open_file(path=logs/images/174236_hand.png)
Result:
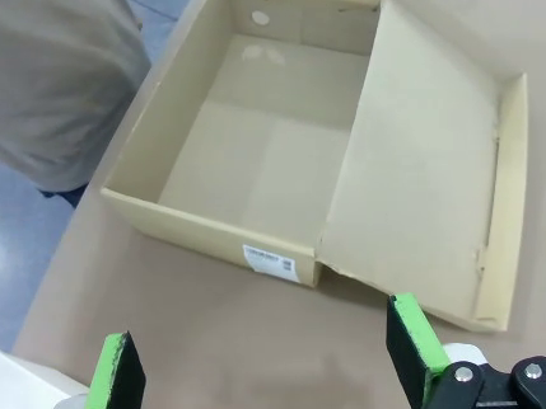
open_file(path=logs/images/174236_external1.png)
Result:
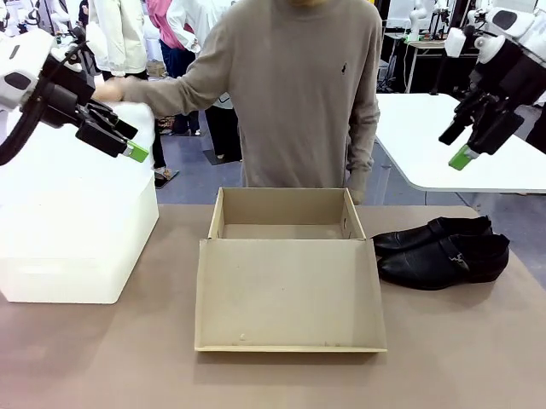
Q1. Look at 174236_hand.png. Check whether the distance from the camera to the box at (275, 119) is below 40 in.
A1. yep

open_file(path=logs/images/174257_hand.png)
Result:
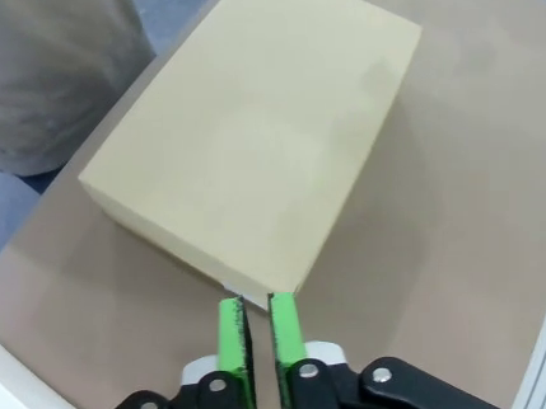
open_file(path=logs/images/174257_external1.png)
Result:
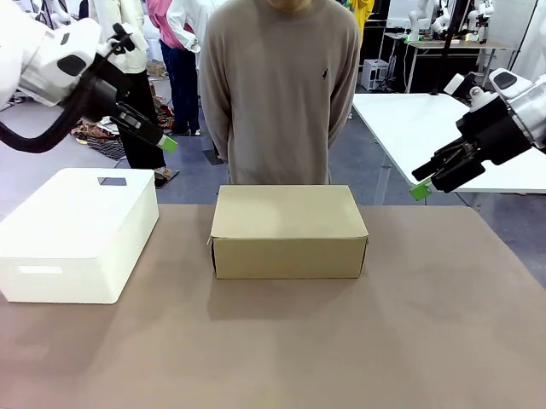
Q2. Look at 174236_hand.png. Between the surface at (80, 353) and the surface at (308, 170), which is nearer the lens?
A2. the surface at (80, 353)

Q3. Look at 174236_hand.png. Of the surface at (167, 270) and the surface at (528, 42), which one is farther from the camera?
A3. the surface at (528, 42)

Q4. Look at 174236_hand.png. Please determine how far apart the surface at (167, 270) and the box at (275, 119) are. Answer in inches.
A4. 9 in

